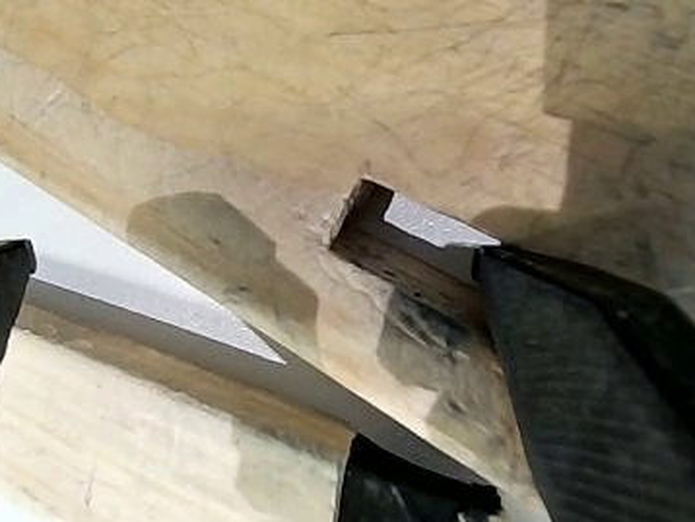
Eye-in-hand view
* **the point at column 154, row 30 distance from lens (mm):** 109
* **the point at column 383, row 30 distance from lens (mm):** 100
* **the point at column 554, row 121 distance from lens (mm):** 93
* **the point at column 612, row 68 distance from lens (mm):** 92
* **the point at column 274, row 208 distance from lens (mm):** 105
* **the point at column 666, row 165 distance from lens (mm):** 92
